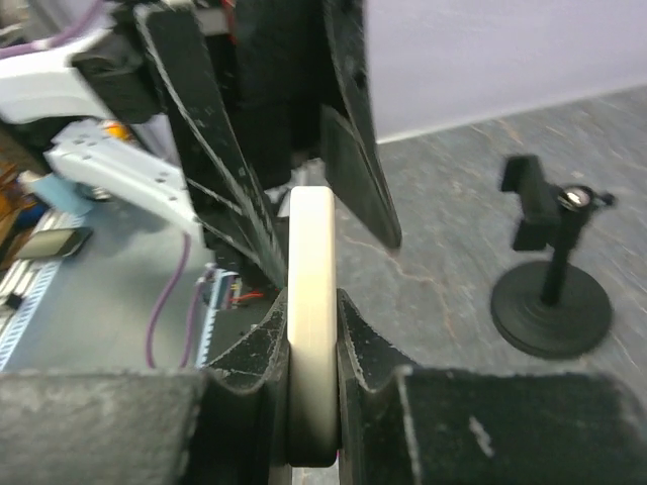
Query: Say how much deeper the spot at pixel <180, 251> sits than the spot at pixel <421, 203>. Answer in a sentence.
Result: Relative to the camera, the spot at pixel <180, 251> is deeper than the spot at pixel <421, 203> by 87 mm.
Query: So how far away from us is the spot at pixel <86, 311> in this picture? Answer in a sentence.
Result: In this image, the depth of the spot at pixel <86, 311> is roughly 620 mm.
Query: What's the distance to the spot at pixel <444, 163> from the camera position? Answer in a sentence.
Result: The spot at pixel <444, 163> lies at roughly 589 mm from the camera.
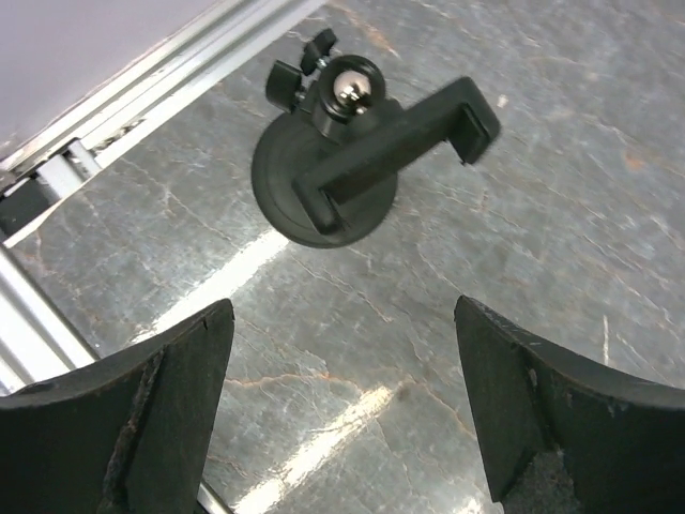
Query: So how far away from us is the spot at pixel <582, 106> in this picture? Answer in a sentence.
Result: In this image, the depth of the spot at pixel <582, 106> is roughly 352 mm.
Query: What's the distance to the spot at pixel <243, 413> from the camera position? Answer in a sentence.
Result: The spot at pixel <243, 413> lies at roughly 321 mm from the camera.
